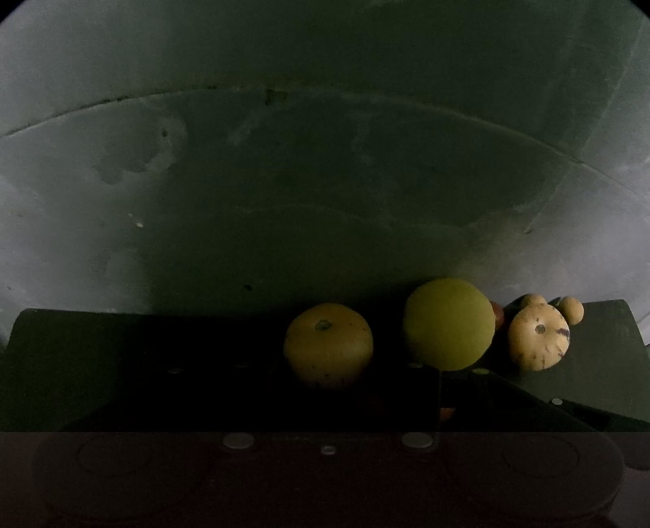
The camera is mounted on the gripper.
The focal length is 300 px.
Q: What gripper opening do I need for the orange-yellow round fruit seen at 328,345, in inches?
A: 1.6 inches
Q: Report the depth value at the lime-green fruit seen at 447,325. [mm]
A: 147 millimeters
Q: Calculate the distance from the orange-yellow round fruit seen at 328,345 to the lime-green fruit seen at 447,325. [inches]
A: 2.5 inches
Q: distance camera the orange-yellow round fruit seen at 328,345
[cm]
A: 12.5 centimeters
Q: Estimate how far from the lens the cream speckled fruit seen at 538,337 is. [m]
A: 0.166 meters
